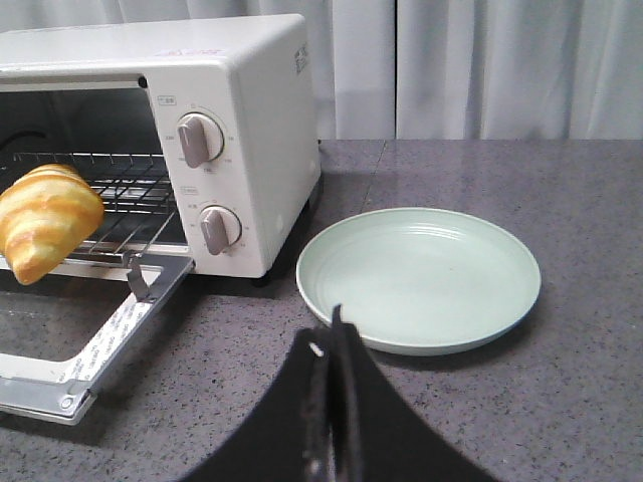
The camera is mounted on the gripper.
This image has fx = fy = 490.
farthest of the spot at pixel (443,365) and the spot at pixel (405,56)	spot at pixel (405,56)
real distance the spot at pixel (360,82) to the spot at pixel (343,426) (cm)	67.3
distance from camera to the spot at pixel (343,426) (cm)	8.2
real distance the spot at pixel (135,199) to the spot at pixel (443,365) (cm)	37.3
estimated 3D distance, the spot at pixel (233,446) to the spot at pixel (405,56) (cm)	67.6
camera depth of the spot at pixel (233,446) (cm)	7.0
